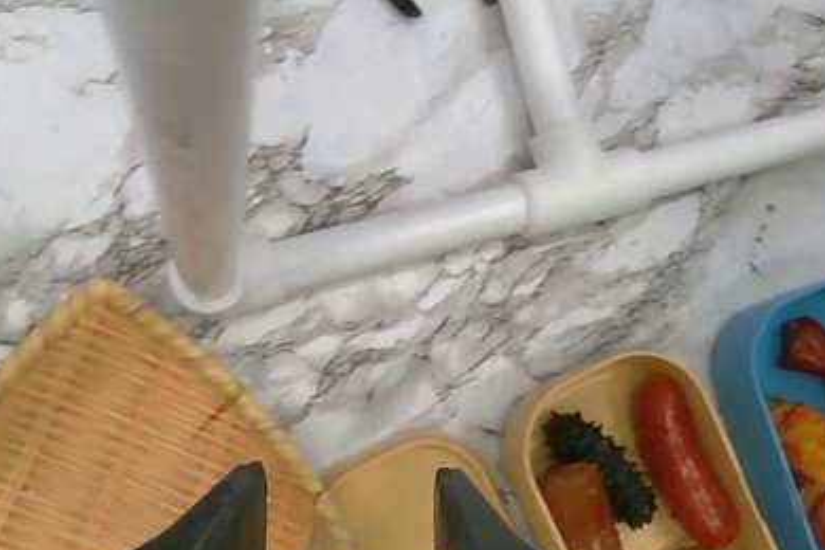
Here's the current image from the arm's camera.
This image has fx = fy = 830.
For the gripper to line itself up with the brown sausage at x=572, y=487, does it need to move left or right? Right.
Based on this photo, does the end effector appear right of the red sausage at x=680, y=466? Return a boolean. False
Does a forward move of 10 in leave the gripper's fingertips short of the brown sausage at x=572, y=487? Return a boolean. False
